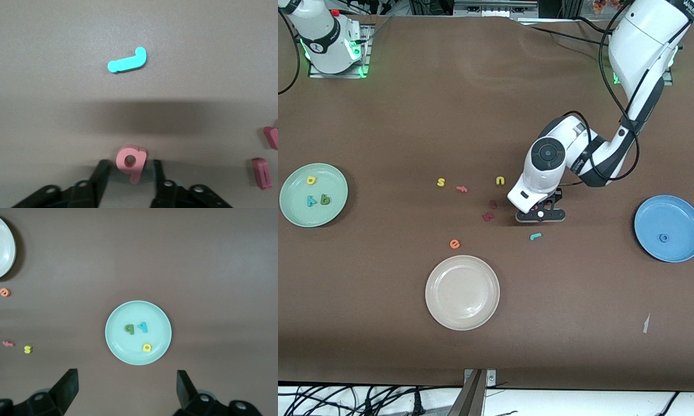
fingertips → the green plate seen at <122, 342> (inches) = 15
